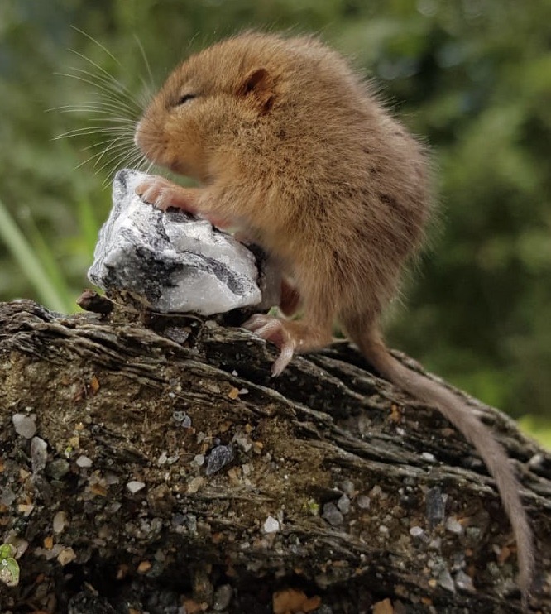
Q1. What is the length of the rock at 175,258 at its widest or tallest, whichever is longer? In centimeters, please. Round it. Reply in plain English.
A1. The longest visible dimension of the rock at 175,258 is 3 centimetres.

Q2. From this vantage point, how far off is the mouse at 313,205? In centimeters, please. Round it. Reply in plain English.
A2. The mouse at 313,205 sits 17 centimetres from the camera.

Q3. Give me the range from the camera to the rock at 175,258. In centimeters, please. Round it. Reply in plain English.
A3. Along the camera's viewing axis, the rock at 175,258 is 15 centimetres out.

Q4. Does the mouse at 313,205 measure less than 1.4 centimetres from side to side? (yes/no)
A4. No.

